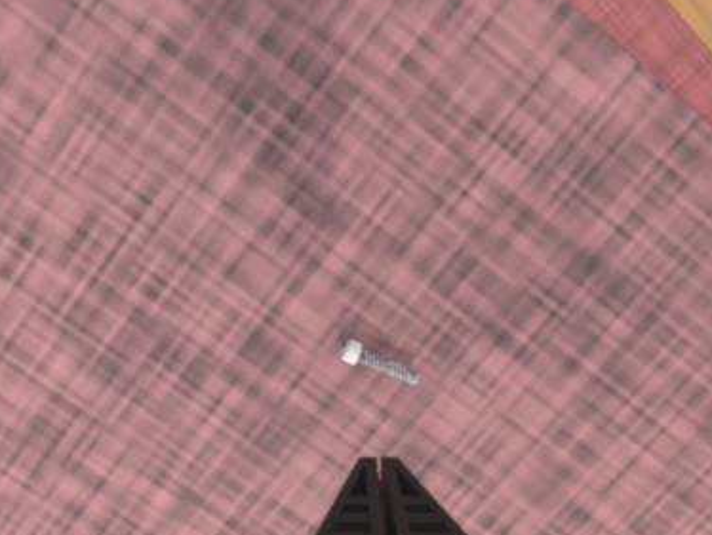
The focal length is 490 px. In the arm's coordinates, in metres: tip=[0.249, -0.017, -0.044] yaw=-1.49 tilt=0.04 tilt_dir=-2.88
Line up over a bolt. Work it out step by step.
Bolt: at (377, 362)
Spot straight below the gripper: (365, 388)
Gap right in the image ≈ 0.004 m
Gap up in the image ≈ 0.013 m
Image right, in the arm's axes = (cos(yaw), sin(yaw)) = (cos(-1.49), sin(-1.49)) = (0.081, -0.997)
Image up, in the arm's axes = (-sin(yaw), cos(yaw)) = (0.997, 0.081)
Move = gap right * image right + gap up * image up = 0.004 * (0.081, -0.997) + 0.013 * (0.997, 0.081) = (0.013, -0.003) m
Target = tip + move = (0.249, -0.017) + (0.013, -0.003) = (0.262, -0.020) m
Length of the move = sqrt(0.013^2 + (-0.003)^2) = 0.013 m
Lined up already (within 0.02 m)? 0.013 < 0.02, so yes
